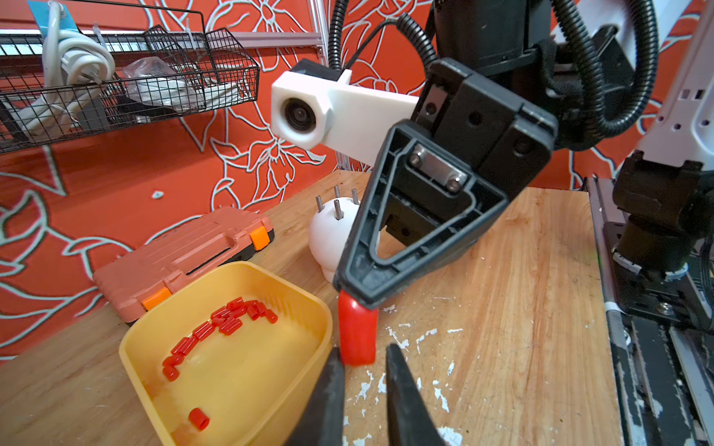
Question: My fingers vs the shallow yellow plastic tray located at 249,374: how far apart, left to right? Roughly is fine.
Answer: 5 in to the left.

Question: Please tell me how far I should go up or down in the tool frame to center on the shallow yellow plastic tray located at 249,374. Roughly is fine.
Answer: 8 in down.

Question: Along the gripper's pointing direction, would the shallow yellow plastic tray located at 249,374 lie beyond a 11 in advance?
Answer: No.

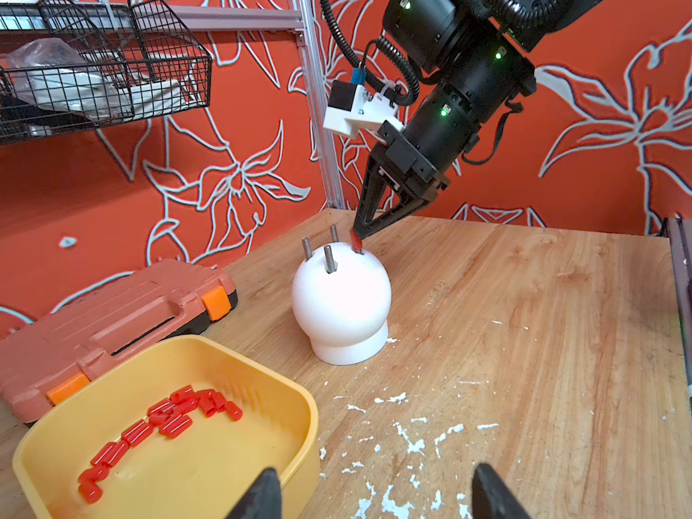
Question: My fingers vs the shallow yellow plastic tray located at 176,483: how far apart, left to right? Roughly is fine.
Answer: 7 in to the left.

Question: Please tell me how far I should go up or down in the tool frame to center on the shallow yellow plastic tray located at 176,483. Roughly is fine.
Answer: 8 in down.

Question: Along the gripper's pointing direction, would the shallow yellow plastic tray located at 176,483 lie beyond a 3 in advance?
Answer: Yes.

